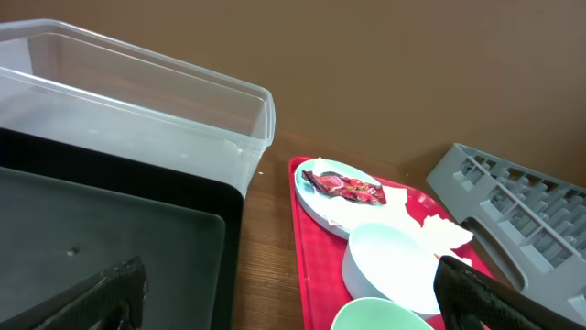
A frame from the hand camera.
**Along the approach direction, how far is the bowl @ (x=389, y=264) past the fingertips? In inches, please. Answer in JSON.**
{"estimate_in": 7.3}

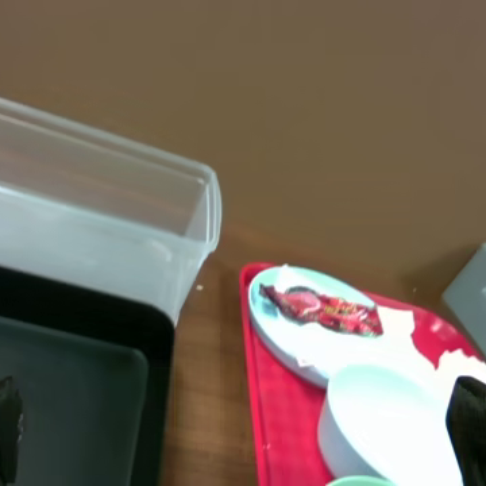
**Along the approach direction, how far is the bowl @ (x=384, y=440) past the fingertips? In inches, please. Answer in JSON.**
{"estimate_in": 6.1}

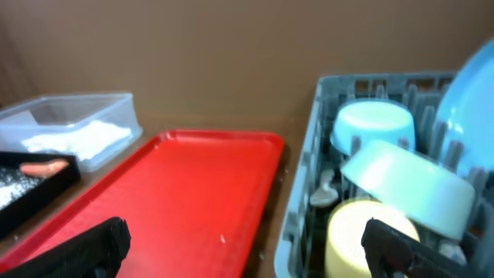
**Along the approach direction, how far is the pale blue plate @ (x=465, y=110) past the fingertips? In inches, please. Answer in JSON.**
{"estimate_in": 10.7}

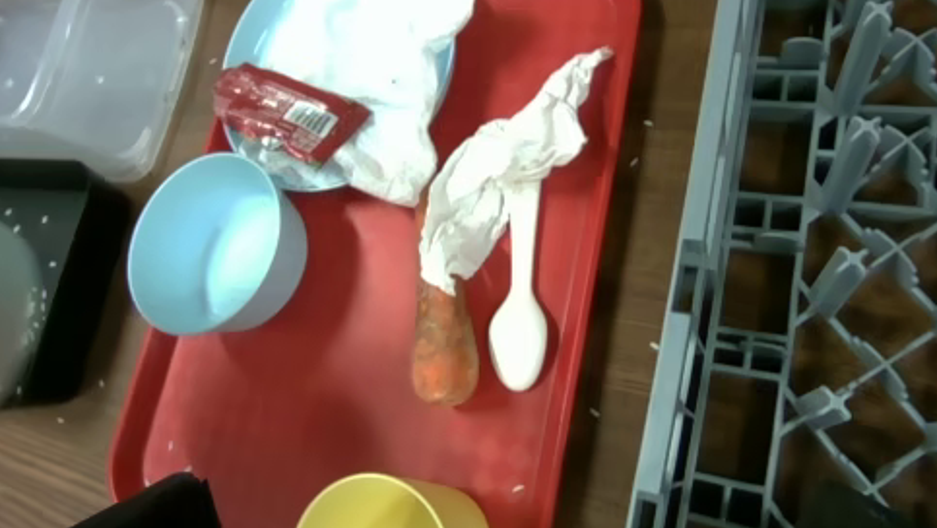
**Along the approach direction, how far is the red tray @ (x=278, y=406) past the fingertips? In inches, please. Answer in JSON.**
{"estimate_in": 9.9}

